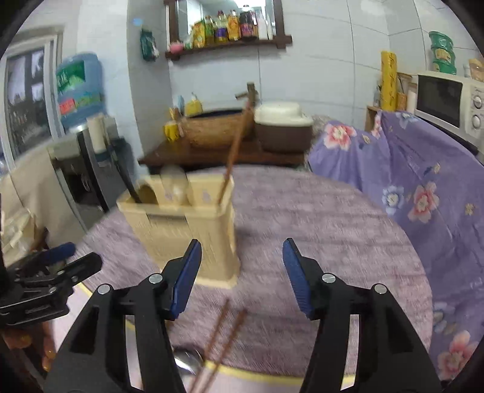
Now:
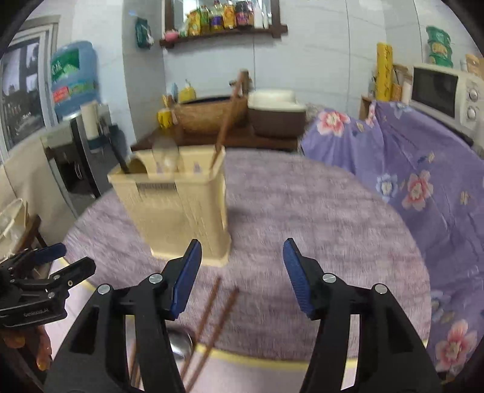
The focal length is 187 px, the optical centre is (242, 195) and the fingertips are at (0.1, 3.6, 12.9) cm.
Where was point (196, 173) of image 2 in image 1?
[205, 207]
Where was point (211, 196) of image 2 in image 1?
[220, 229]
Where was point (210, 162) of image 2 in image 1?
[219, 193]
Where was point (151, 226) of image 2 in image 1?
[161, 249]
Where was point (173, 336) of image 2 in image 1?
[183, 354]
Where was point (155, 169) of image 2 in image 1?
[165, 195]
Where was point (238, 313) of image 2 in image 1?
[246, 332]
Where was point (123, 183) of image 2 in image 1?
[133, 212]
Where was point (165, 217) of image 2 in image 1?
[175, 244]
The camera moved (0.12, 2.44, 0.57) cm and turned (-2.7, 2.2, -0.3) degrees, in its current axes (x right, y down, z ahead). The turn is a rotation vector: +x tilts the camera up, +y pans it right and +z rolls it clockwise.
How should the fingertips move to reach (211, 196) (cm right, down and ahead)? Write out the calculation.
In image 1: (220, 229)
Lens distortion: small
With the camera's turn undone = (220, 229) rotated by (2.7, -2.2, 0.3) degrees = (213, 220)
Disparity in y = 220 - 196 = 24 px
Pixels from centre = 220 - 195 = 25 px
Depth = (focal length × move down - pixels from centre × move ahead) / disparity = (187 × 2.44 - 25 × 0.57) / 24 = (456.28 - 14.25) / 24 = 442.03 / 24 = 18.4 cm
Right of the camera = (x - centre x) × depth / focal length = (211 - 242) × 18.4 / 187 = -3.1 cm
Down from the camera = (y - centre y) × depth / focal length = (196 - 195) × 18.4 / 187 = 0.1 cm
Offset = (right, down, depth) - fingertips = (-3.1, 0.1, 18.4) - (0.1, 3.6, 12.9) = (-3.2, -3.5, 5.5) cm
If I closed now, would that point be between the fingertips? no
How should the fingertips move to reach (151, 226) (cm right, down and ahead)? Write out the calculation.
In image 1: (161, 249)
Lens distortion: too large to triangulate
Estimated depth ≈ 23.0 cm
Right of the camera ≈ -12.3 cm
Down from the camera ≈ 4.2 cm
Offset = (right, down, depth) - fingertips = (-12.3, 4.2, 23.0) - (0.1, 3.6, 12.9) = (-12.4, 0.6, 10.1) cm
If I closed now, would that point be between the fingertips? no
